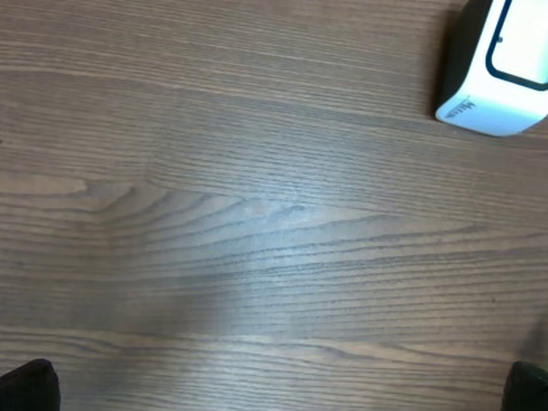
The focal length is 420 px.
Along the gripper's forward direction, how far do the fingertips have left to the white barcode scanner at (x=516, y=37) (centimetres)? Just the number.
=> 31.0
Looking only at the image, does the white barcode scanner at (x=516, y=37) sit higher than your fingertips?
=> yes
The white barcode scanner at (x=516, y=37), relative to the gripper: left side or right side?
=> right
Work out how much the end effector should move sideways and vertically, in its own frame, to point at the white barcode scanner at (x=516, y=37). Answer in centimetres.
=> right 19.8, up 6.8
